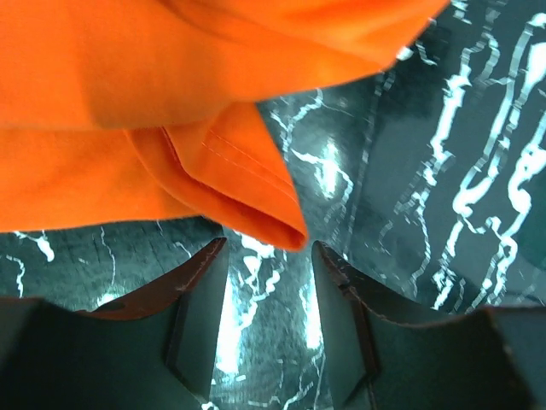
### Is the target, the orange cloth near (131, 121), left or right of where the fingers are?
Left

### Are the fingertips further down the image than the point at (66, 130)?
Yes

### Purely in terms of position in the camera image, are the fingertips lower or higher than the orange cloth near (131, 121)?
Lower

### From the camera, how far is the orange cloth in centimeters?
8.7 centimetres

